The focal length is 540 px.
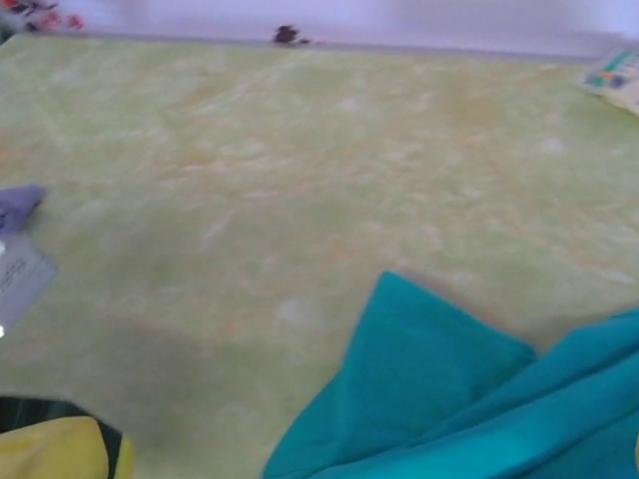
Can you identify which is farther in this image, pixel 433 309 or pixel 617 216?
pixel 617 216

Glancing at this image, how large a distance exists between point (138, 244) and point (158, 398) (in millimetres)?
133

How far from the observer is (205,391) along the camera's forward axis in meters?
0.339

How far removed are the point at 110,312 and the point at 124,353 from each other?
0.125 ft

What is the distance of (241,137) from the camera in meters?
0.487

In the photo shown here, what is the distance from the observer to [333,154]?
1.493 feet

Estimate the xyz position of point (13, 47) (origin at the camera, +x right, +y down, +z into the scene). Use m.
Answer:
(-0.367, -0.231, 0.661)

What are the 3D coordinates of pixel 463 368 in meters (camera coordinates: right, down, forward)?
(0.083, 0.074, 0.304)

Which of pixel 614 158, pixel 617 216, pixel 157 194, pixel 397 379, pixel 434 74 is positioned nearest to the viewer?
pixel 397 379

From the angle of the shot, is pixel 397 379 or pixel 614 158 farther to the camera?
pixel 614 158

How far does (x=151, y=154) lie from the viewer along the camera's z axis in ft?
1.617

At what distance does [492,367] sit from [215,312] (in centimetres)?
18.7

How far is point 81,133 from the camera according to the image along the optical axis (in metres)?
0.529

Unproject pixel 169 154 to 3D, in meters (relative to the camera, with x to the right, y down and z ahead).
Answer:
(-0.133, -0.077, 0.489)

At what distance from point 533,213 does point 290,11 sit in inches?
13.86

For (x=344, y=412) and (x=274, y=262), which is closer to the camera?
(x=344, y=412)

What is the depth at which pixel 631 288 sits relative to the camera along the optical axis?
33.2 centimetres

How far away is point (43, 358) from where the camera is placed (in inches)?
14.73

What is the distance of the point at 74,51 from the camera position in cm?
63.2

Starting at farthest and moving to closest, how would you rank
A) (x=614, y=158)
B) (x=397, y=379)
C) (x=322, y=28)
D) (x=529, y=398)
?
(x=322, y=28) → (x=614, y=158) → (x=397, y=379) → (x=529, y=398)

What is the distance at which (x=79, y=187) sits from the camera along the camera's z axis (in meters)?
0.481

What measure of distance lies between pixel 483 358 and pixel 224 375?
0.160m

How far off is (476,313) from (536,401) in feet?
0.273
